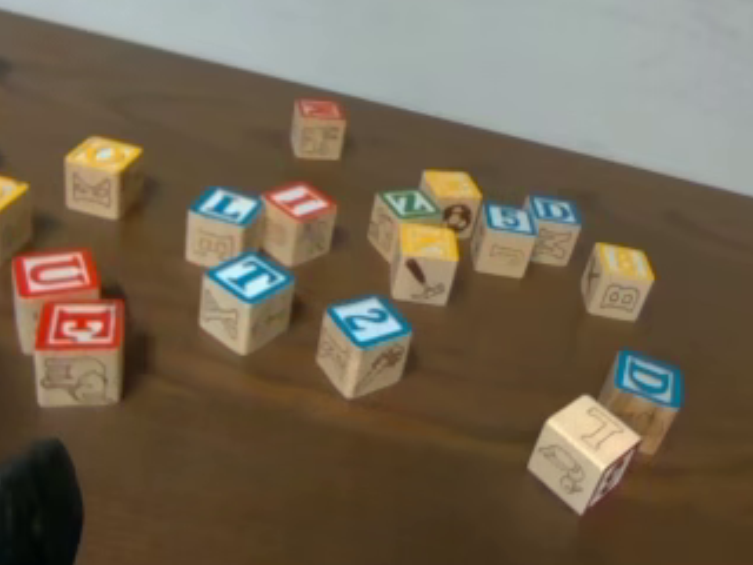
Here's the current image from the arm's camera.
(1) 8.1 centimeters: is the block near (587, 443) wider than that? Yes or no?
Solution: no
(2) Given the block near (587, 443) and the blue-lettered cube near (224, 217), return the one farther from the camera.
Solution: the blue-lettered cube
